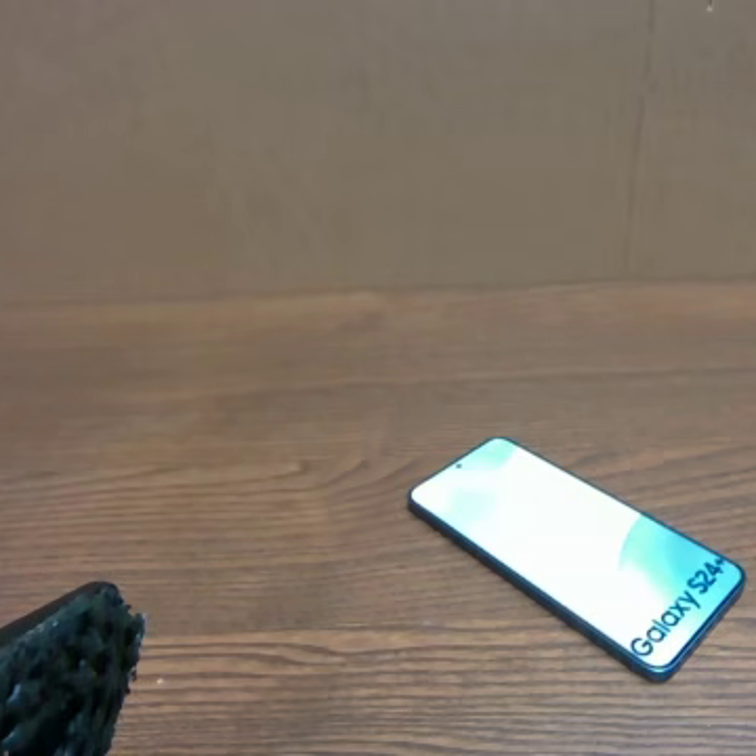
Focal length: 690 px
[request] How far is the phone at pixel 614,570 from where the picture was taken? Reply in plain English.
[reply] That's 12.2 inches.
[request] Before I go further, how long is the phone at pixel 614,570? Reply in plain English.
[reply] I'd guess 6.0 inches.
